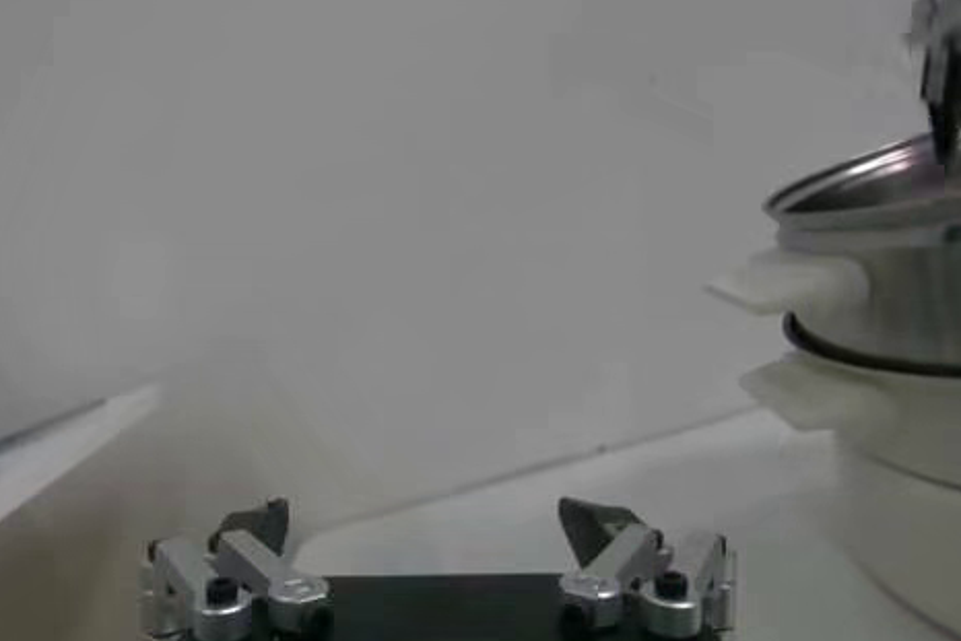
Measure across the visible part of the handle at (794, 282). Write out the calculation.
Actual size ≈ 7.2 cm
Edges: (712, 282), (867, 282)
Apparent size = 867 - 712 = 155 px
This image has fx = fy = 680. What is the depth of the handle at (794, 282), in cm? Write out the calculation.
Depth = focal length · actual size / apparent size = 680 · 7.2 / 155 = 31.6 cm
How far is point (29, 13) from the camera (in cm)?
64.3
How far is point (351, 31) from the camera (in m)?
0.616
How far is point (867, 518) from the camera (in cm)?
34.6
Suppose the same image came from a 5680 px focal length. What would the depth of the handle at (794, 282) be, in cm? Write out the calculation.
Depth = focal length · actual size / apparent size = 5680 · 7.2 / 155 = 263.8 cm
